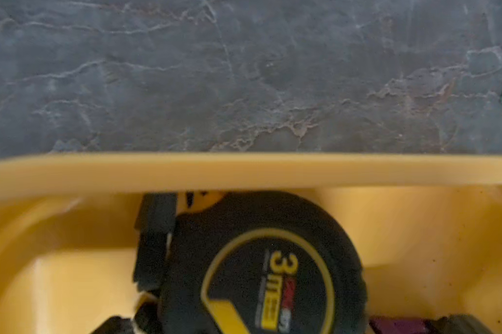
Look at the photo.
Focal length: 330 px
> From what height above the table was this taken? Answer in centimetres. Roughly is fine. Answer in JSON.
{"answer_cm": 12}
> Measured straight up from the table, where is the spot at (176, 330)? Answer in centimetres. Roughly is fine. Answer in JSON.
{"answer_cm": 3}
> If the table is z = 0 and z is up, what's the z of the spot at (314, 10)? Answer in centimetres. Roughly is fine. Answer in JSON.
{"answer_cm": 0}
